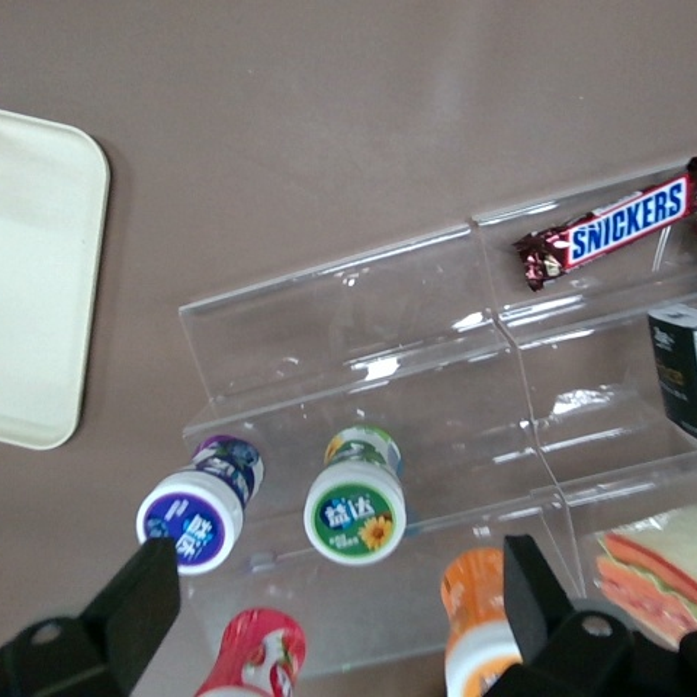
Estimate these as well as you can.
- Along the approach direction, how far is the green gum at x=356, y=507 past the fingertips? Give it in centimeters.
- Close to 13.9 cm.
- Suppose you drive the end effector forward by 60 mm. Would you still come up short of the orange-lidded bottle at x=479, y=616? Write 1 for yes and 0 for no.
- 1
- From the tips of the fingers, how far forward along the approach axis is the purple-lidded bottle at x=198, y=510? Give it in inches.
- The purple-lidded bottle at x=198, y=510 is 5.6 in ahead.
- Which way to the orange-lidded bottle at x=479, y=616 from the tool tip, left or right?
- Right, that's it.
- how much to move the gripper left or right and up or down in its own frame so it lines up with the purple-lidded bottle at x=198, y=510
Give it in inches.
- Go 3.5 in left and 2.1 in down.
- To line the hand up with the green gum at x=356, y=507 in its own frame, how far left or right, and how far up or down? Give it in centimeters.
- The in-plane displacement from the gripper axis to the green gum at x=356, y=507 amounts to 0.4 cm left and 5.0 cm down.
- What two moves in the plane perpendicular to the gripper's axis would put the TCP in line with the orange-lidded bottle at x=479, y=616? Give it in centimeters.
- It's 5.7 cm right and 8.9 cm down in the gripper's frame.
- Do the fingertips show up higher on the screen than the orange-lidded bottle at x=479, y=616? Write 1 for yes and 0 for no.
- 1.
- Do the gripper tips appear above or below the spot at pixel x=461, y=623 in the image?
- In the image, the gripper tips are above the spot at pixel x=461, y=623.
